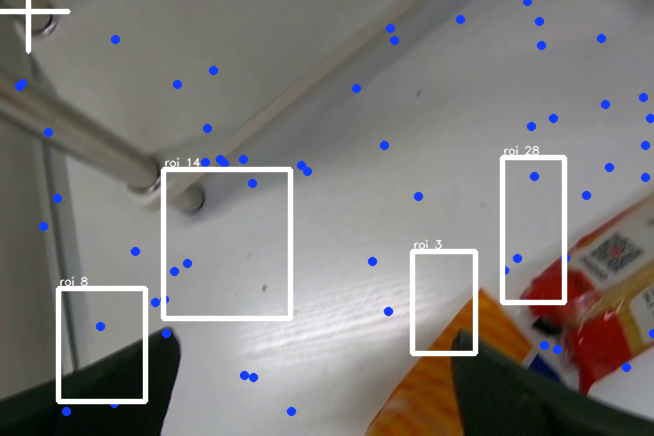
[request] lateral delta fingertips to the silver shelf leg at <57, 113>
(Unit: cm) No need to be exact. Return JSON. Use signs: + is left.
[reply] {"left_cm": 13}
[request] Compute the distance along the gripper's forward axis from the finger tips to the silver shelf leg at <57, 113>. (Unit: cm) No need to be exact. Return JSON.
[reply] {"answer_cm": 13}
